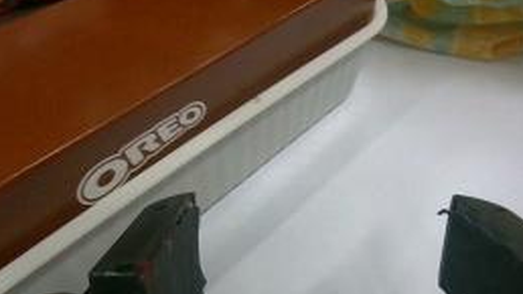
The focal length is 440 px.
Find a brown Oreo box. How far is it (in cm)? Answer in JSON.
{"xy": [27, 116], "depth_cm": 9.8}
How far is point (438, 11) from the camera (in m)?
0.20
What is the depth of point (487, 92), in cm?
20.9
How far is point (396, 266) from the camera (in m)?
0.15
